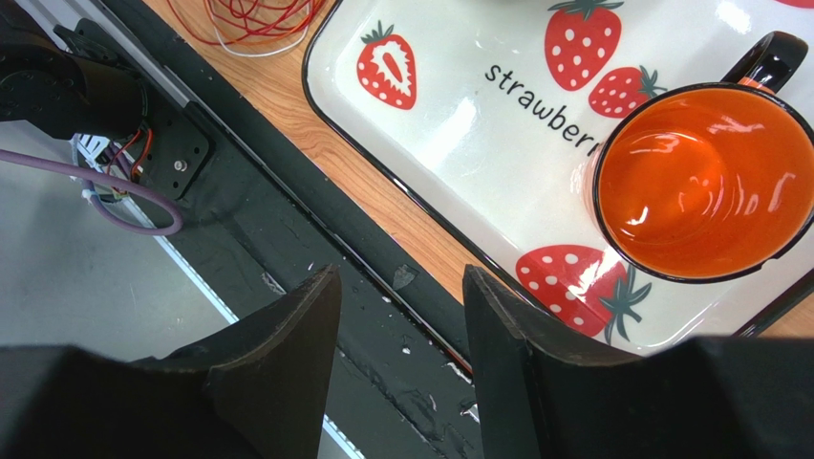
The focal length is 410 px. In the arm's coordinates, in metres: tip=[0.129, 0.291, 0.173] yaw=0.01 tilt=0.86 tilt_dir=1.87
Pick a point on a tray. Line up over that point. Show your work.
Tray: at (439, 117)
Where the gripper would land: (469, 238)
Error right in the image ~ -0.023 m
Error up in the image ~ 0.088 m
Image right, in the arm's axes = (cos(yaw), sin(yaw)) = (cos(0.01), sin(0.01)) = (1.000, 0.010)
Image up, in the arm's axes = (-sin(yaw), cos(yaw)) = (-0.010, 1.000)
Move = error right * image right + error up * image up = -0.023 * (1.000, 0.010) + 0.088 * (-0.010, 1.000) = (-0.024, 0.088) m
Goal = tip + move = (0.129, 0.291) + (-0.024, 0.088) = (0.105, 0.379) m
Length of the move = sqrt((-0.024)**2 + 0.088**2) = 0.091 m
Lined up already (within 0.02 m)? 0.091 >= 0.02, so no
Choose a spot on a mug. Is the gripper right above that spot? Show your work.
Mug: at (699, 179)
Where the gripper would land: (469, 238)
Error right in the image ~ 0.140 m
Error up in the image ~ 0.040 m
Image right, in the arm's axes = (cos(yaw), sin(yaw)) = (cos(0.01), sin(0.01)) = (1.000, 0.010)
Image up, in the arm's axes = (-sin(yaw), cos(yaw)) = (-0.010, 1.000)
Move = error right * image right + error up * image up = 0.140 * (1.000, 0.010) + 0.040 * (-0.010, 1.000) = (0.140, 0.041) m
Goal = tip + move = (0.129, 0.291) + (0.140, 0.041) = (0.269, 0.332) m
Length of the move = sqrt(0.140**2 + 0.041**2) = 0.146 m
Lined up (within 0.02 m)? 0.146 >= 0.02, so no
